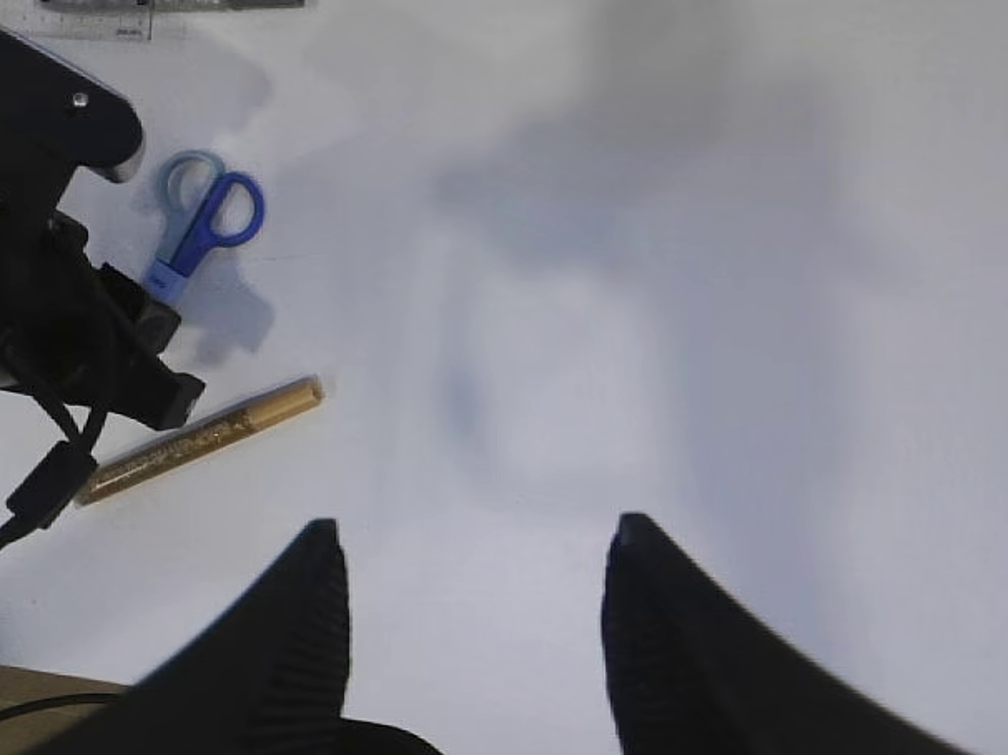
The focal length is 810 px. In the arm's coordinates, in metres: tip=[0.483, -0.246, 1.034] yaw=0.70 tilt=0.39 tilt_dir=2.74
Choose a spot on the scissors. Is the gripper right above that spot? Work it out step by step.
Scissors: pixel (208, 213)
Going straight down, the gripper lands at: (561, 379)
Offset right in the image ≈ -0.165 m
Offset up in the image ≈ 0.076 m
Image right, in the arm's axes = (cos(yaw), sin(yaw)) = (cos(0.70), sin(0.70)) = (0.765, 0.644)
Image up, in the arm's axes = (-sin(yaw), cos(yaw)) = (-0.644, 0.765)
Move = offset right × image right + offset up × image up = -0.165 × (0.765, 0.644) + 0.076 × (-0.644, 0.765) = (-0.175, -0.048) m
New position = tip + move = (0.483, -0.246) + (-0.175, -0.048) = (0.308, -0.294) m
Length of the move = √((-0.175)² + (-0.048)²) = 0.181 m
Lined up (within 0.02 m)? 0.181 ≥ 0.02, so no
